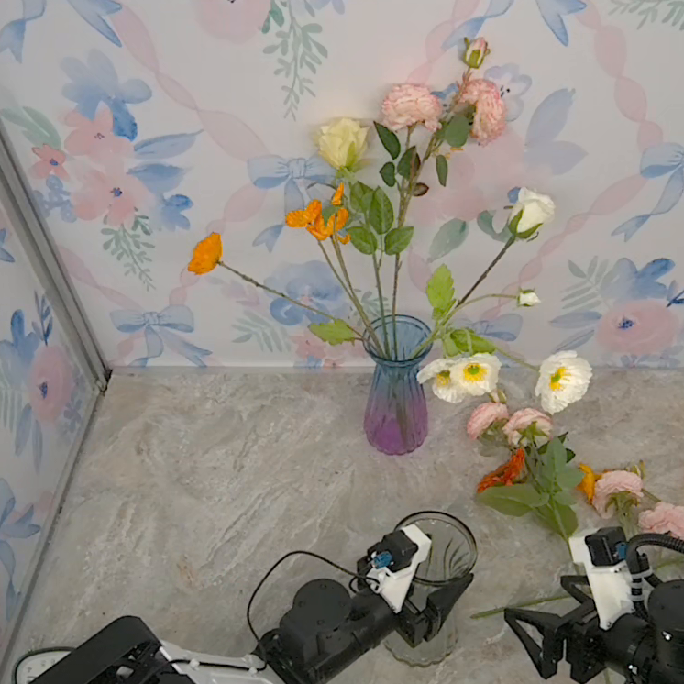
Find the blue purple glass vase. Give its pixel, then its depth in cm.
(397, 404), 105.1 cm
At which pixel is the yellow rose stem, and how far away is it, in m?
(343, 144), 0.892 m
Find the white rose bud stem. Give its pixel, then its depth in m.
(531, 210), 0.836 m
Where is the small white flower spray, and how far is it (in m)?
(471, 363), 0.684 m
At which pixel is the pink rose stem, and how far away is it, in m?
(414, 124), 0.854 m
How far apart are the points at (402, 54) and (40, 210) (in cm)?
57.2
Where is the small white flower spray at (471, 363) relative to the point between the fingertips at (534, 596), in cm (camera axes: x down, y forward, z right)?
-24.9, -7.2, -7.8
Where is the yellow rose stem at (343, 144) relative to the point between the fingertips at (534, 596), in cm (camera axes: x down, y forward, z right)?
-55.8, 13.6, -21.9
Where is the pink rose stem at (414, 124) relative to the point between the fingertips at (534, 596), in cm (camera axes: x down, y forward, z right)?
-56.7, 9.8, -12.8
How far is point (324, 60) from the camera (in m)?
0.871
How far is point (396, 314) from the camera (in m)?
0.990
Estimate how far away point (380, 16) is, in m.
0.834
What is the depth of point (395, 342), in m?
1.010
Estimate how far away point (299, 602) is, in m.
0.662
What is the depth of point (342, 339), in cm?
95.7
